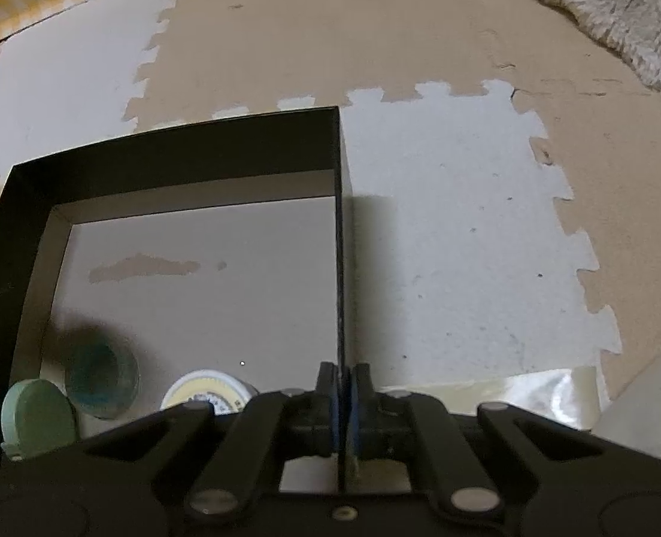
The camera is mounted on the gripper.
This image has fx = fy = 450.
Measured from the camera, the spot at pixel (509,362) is 20.2 centimetres away.
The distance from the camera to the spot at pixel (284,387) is 20.8 centimetres.
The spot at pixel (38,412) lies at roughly 16.2 centimetres from the camera.
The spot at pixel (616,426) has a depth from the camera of 14.7 centimetres.
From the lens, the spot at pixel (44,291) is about 24.0 centimetres away.
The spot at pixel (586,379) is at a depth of 19.0 centimetres.
